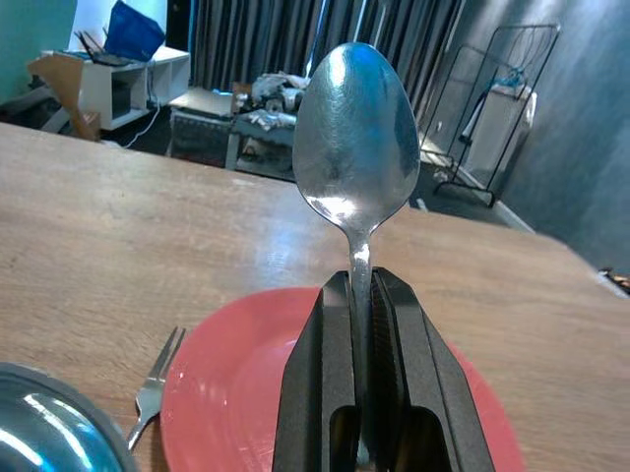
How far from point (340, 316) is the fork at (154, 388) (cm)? 19.4 cm
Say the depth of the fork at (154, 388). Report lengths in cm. 23.1 cm
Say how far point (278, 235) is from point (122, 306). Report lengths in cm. 18.7 cm
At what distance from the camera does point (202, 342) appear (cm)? 24.9 cm
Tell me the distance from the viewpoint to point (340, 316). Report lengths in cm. 8.1 cm
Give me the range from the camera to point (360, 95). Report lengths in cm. 12.9 cm
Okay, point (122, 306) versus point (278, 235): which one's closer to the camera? point (122, 306)
